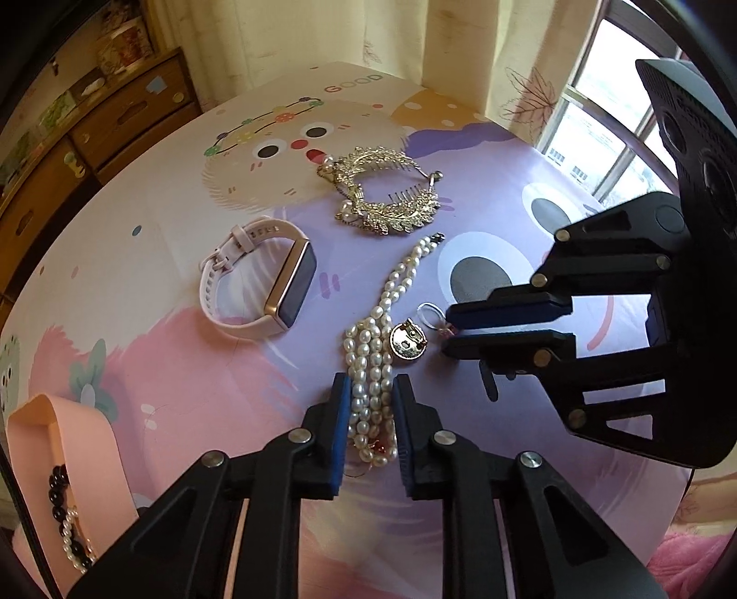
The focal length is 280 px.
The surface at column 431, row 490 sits 63 millimeters from the camera.
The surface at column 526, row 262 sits 160 millimeters from the camera.
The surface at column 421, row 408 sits 93 millimeters from the camera.
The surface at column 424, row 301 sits 148 millimeters from the camera.
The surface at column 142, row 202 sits 181 millimeters from the camera.
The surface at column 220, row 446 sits 116 millimeters from the camera.
